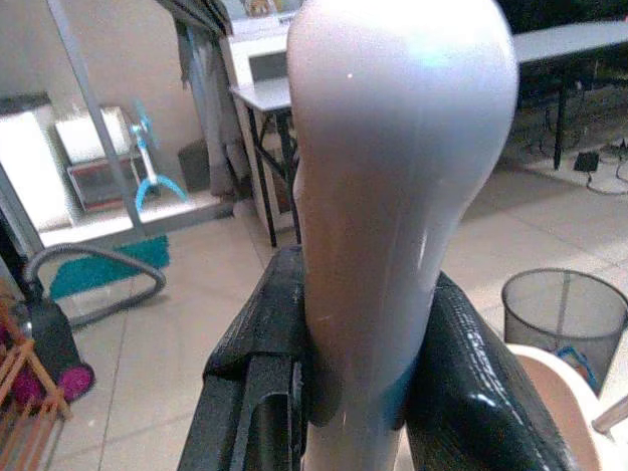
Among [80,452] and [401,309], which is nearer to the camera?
[401,309]

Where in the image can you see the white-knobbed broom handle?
[395, 195]

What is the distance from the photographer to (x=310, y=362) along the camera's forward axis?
0.219ft

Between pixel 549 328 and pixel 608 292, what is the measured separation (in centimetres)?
17.5

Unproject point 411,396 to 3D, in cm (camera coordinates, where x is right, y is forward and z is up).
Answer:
(1.6, 6.8, -2.7)

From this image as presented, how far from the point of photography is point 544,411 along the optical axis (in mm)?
55

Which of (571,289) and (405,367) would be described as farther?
(571,289)

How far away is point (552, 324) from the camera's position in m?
0.956

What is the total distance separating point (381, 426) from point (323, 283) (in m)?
0.033

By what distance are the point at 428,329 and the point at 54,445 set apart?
1197 millimetres

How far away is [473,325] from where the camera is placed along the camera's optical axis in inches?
2.57

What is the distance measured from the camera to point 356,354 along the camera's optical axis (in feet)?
0.200

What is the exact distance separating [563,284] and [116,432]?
3.558 feet

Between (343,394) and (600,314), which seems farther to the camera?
(600,314)

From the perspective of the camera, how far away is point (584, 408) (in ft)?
1.667

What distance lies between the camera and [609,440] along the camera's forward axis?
47.8cm

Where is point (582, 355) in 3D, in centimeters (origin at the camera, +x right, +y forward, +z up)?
(52.7, 80.1, -23.5)

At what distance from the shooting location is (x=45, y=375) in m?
0.983
